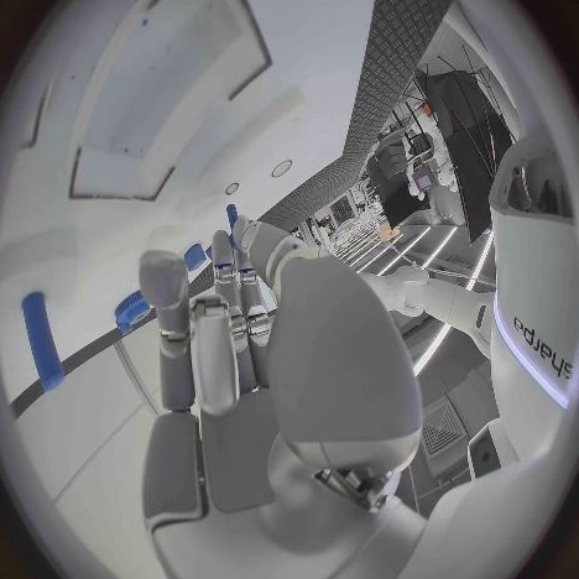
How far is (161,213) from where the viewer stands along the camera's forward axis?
0.09 meters

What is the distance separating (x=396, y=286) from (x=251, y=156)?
444mm

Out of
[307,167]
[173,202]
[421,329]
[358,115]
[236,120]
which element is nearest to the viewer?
[236,120]

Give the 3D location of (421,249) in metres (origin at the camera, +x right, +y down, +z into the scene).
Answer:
(2.959, -0.713, 3.020)

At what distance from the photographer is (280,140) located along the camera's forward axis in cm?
10.3

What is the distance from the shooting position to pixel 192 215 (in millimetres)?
117

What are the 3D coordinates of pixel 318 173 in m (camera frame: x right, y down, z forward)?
(0.047, -0.149, 0.242)

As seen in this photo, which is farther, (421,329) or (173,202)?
(421,329)

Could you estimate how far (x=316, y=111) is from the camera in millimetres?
94

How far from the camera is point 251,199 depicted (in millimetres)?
168

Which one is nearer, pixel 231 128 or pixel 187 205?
pixel 231 128

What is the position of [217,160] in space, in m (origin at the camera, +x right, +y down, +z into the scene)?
(-0.042, -0.061, 0.081)

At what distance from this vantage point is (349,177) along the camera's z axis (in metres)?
0.39

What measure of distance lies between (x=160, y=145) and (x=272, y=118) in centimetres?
6.6

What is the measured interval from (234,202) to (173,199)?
7.0 centimetres

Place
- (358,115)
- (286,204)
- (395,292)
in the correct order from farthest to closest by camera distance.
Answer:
1. (395,292)
2. (286,204)
3. (358,115)

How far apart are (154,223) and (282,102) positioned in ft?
0.34

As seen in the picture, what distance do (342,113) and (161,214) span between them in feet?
0.52

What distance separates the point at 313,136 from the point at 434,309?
48.6cm

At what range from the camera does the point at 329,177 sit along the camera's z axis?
0.973ft

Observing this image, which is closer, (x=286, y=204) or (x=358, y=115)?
(x=358, y=115)

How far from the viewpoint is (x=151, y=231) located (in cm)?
9.3

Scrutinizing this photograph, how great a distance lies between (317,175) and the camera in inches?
9.60
